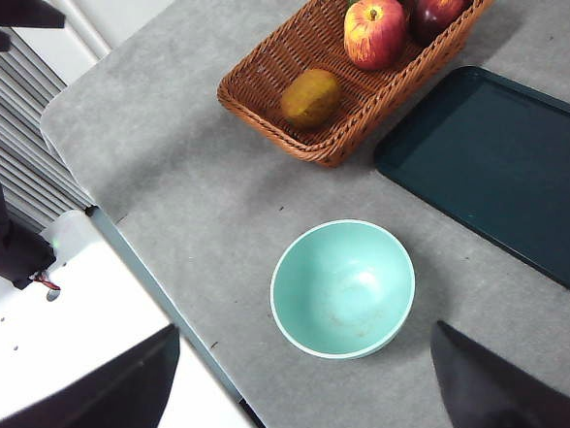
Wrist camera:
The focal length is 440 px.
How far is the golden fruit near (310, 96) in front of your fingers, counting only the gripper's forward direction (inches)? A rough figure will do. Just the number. 15
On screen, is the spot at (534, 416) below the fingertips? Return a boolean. True
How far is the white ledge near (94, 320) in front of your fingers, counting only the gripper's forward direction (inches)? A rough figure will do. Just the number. 12
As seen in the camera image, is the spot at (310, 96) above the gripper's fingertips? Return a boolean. True
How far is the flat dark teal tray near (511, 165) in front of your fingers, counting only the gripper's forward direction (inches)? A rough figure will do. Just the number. 12
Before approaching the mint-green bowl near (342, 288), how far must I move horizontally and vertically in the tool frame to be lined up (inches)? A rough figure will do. right 1, down 5
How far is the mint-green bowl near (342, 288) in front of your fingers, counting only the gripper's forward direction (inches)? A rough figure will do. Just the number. 10
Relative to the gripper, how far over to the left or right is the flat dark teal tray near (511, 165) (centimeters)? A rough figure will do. right 20
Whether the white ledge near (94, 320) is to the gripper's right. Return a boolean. False
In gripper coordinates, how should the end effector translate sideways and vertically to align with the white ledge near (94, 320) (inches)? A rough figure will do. left 9, down 8
